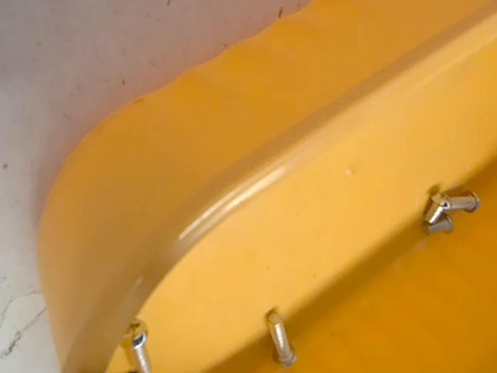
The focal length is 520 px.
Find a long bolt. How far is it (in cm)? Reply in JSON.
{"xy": [286, 354], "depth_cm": 21.3}
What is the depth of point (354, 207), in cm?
21.2
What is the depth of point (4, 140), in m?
0.130
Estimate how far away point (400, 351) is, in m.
0.215
